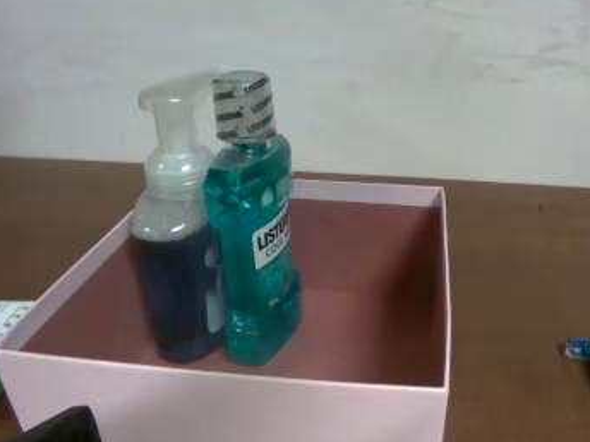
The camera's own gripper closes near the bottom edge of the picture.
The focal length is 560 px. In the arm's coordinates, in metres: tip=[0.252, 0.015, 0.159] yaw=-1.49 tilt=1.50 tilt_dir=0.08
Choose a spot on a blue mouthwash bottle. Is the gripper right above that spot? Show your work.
Blue mouthwash bottle: pixel (249, 168)
Spot straight below the gripper: below the picture
Offset right in the picture ≈ -0.065 m
Offset up in the picture ≈ 0.213 m
Picture right, in the arm's axes = (cos(yaw), sin(yaw)) = (cos(-1.49), sin(-1.49)) = (0.081, -0.997)
Picture up, in the arm's axes = (-sin(yaw), cos(yaw)) = (0.997, 0.081)
Move = offset right × picture right + offset up × picture up = -0.065 × (0.081, -0.997) + 0.213 × (0.997, 0.081) = (0.207, 0.082) m
Target = tip + move = (0.252, 0.015) + (0.207, 0.082) = (0.459, 0.097) m
Length of the move = √(0.207² + 0.082²) = 0.223 m
Lined up (within 0.02 m)? 0.223 ≥ 0.02, so no
